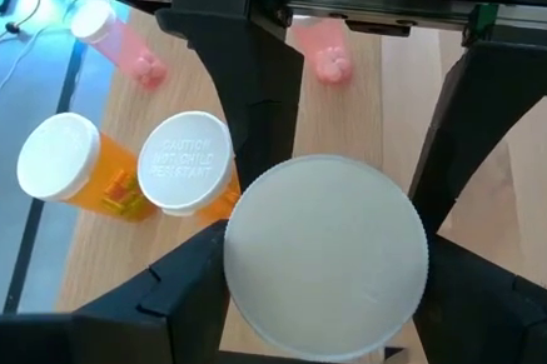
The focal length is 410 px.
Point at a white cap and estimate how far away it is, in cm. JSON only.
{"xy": [327, 254], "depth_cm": 10.0}
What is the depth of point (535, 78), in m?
0.096
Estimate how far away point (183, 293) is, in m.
0.066
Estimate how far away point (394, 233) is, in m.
0.099
